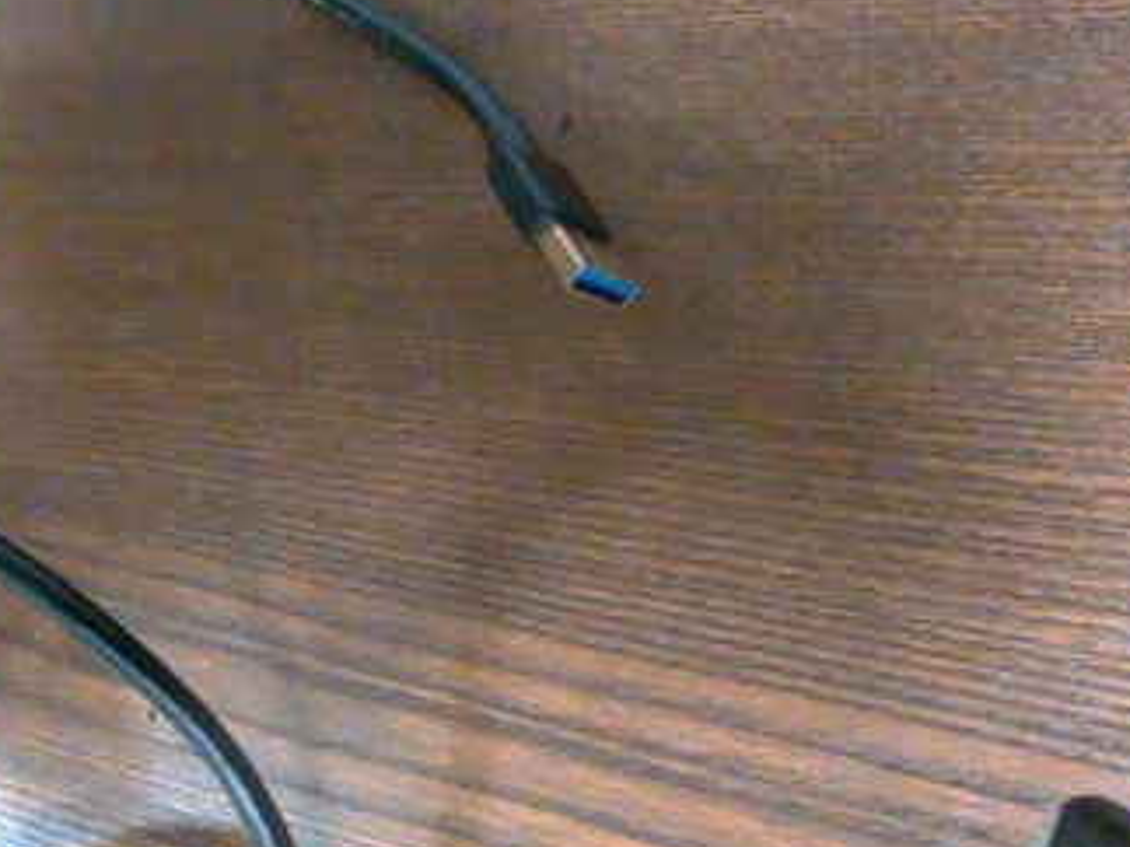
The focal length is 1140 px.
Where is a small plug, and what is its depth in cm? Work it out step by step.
Pixel: (537, 190)
Endpoints: (504, 148), (619, 302)
Size in pixels = sqrt((619 - 504)^2 + (302 - 148)^2) = 192 px
Real size: about 3.4 cm
Depth = focal length * real size / size in pixels = 1140 * 3.4 / 192 = 20.2 cm
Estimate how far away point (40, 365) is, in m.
0.250
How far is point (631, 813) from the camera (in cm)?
18.2
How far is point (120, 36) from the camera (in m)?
0.253
